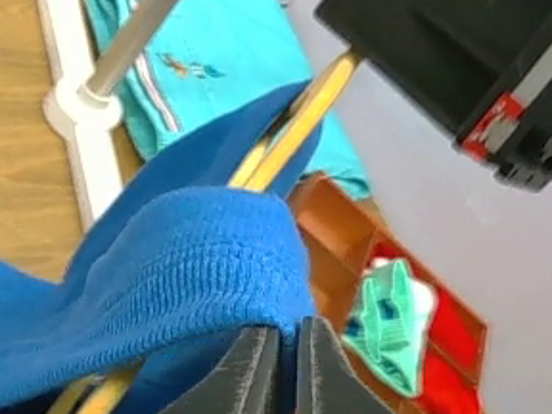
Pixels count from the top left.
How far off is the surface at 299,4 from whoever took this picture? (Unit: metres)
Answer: It's about 1.007 m away.
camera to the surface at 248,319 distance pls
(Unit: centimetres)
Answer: It's 14.4 cm away.
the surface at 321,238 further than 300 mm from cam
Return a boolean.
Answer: True
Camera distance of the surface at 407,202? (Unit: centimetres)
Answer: The camera is 92.0 cm from the surface at 407,202.
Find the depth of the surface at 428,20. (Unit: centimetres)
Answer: About 24.0 cm.
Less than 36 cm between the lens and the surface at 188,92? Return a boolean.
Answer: False
